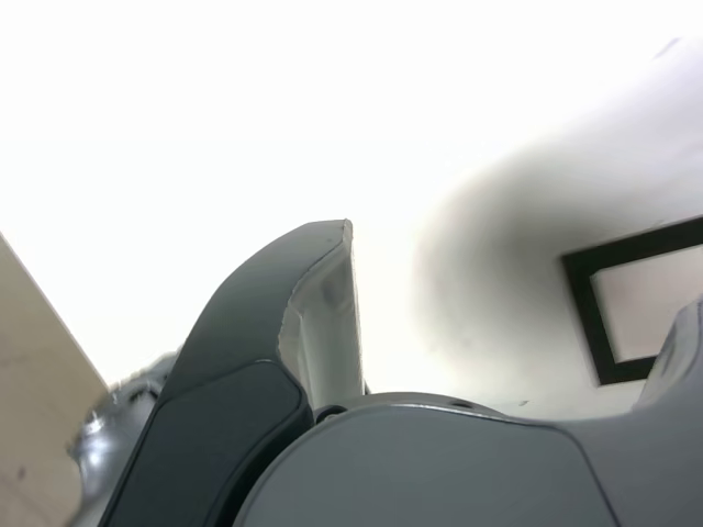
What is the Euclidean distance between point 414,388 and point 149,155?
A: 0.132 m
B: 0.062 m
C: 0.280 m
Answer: C: 0.280 m
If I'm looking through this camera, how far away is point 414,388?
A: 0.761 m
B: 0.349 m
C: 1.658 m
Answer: B: 0.349 m
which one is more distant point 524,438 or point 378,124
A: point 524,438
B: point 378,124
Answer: B: point 378,124
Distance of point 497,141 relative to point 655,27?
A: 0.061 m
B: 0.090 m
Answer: B: 0.090 m
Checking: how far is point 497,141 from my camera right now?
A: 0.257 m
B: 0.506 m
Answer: A: 0.257 m
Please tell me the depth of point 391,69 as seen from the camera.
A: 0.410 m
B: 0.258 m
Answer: B: 0.258 m
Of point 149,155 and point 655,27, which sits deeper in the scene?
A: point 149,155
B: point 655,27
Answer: A: point 149,155
